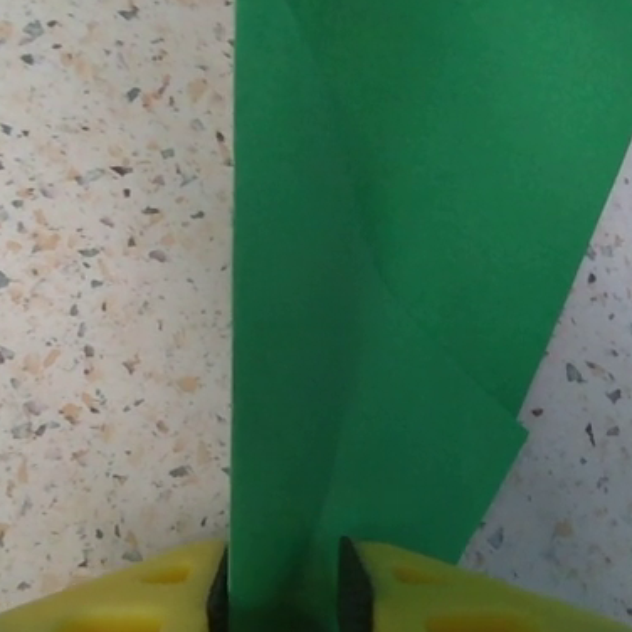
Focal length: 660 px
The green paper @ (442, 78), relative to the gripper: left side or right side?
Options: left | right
right

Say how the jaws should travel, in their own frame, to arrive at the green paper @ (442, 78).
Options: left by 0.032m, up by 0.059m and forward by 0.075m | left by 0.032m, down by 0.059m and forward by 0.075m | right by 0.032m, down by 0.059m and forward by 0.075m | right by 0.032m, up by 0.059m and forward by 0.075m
right by 0.032m, up by 0.059m and forward by 0.075m

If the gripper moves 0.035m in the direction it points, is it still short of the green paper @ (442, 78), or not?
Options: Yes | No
Yes

